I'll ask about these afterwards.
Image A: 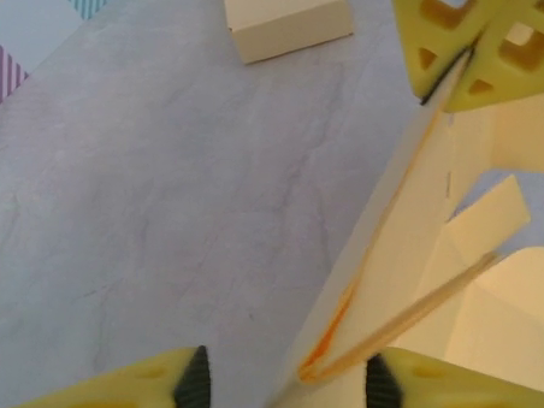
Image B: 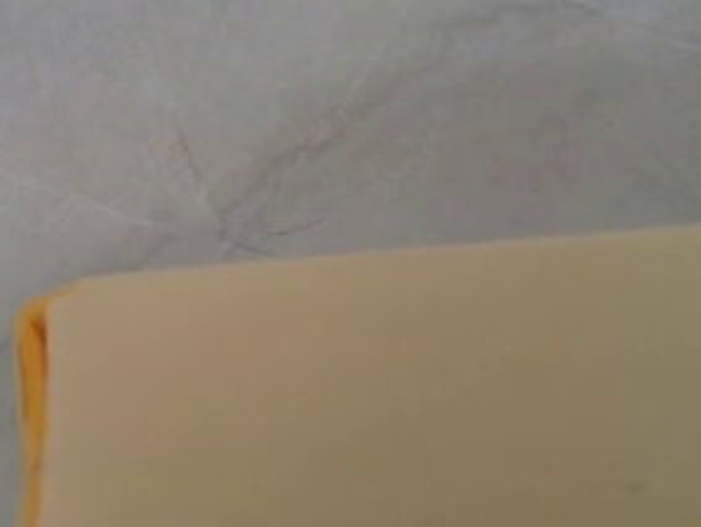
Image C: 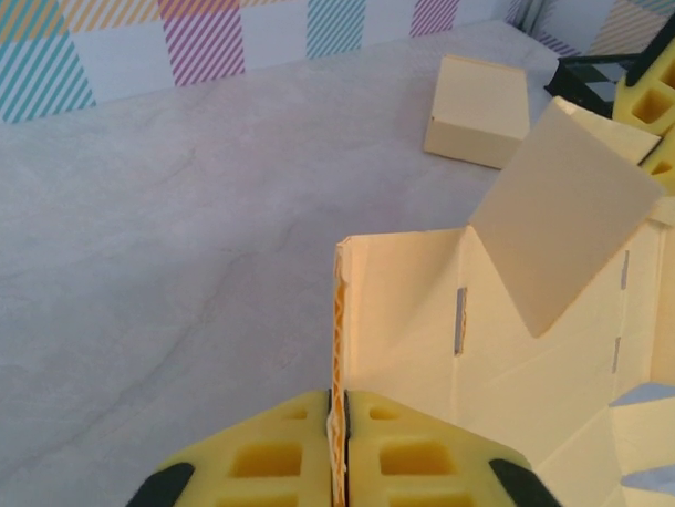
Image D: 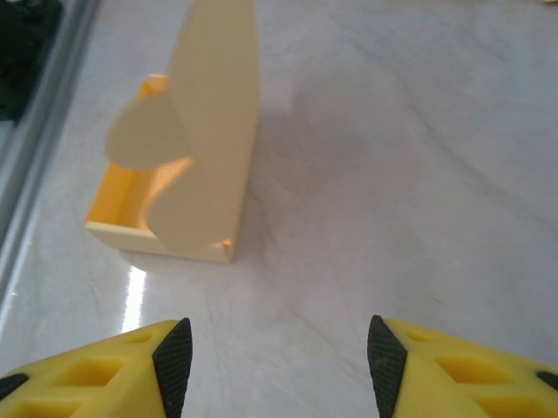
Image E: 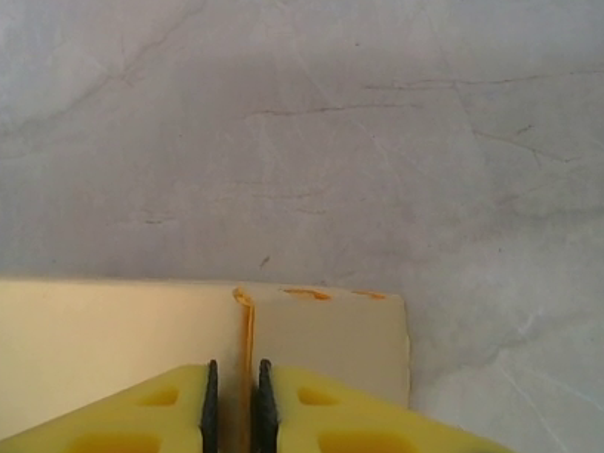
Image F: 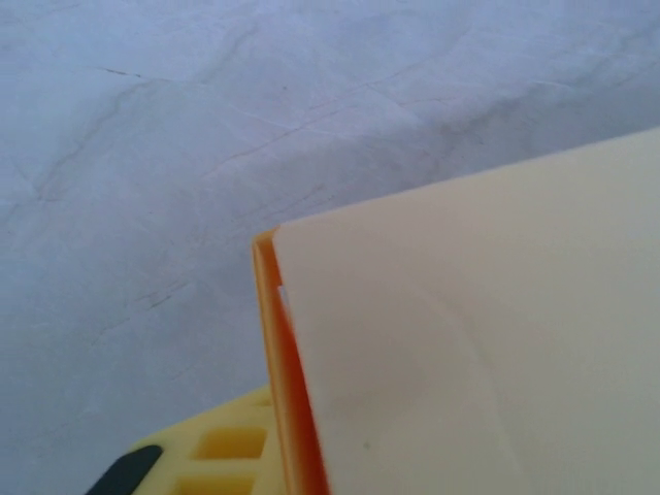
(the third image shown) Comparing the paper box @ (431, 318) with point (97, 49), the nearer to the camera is the paper box @ (431, 318).
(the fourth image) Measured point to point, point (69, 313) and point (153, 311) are 6.6 centimeters apart.
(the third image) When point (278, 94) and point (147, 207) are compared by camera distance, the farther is point (278, 94).
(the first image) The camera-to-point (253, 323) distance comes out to 32.0 centimeters.
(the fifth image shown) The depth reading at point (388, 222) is 19.1 centimeters.
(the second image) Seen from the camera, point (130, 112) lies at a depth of 17.5 centimeters.
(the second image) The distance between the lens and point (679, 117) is 17.1 centimeters.
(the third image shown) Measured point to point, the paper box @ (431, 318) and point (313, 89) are 47.5 centimeters apart.
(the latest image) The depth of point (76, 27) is 19.8 centimeters.
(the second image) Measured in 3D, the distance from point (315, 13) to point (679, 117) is 6.4 centimeters.
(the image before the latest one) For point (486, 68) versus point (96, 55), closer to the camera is point (486, 68).
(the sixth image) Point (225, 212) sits 16.2 centimeters from the camera.
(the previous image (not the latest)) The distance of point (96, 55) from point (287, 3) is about 10.5 centimeters.
